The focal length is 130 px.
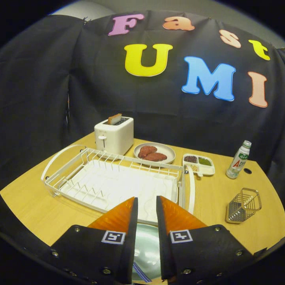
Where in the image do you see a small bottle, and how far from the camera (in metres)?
(239,160), 0.414 metres

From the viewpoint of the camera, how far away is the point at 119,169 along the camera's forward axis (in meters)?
0.50

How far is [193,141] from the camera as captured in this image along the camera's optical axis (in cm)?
82.1

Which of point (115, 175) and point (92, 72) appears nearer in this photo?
point (115, 175)

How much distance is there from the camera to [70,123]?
0.94 m

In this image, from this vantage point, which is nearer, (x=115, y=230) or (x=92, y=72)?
(x=115, y=230)

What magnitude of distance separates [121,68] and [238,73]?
0.80 meters

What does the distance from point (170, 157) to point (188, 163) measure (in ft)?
0.31

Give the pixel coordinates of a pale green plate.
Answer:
(147, 245)

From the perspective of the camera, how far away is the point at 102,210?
274 mm

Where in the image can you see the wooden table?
(38, 205)

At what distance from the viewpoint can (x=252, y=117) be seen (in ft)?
2.10

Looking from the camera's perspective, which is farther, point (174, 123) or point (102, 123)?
point (174, 123)

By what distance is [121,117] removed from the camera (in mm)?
673

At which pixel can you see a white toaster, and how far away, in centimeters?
(113, 134), 49.9 centimeters

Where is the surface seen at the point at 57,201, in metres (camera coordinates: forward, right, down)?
(0.300, -0.268, 0.206)

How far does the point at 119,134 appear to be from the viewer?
526 millimetres

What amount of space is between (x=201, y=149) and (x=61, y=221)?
0.89 metres

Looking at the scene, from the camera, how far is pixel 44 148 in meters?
0.77

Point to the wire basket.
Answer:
(243, 205)

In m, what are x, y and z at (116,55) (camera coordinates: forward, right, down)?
(0.714, -0.192, -0.716)

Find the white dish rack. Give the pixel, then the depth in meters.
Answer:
(63, 171), 0.380 meters

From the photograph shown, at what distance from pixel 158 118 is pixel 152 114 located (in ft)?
0.17
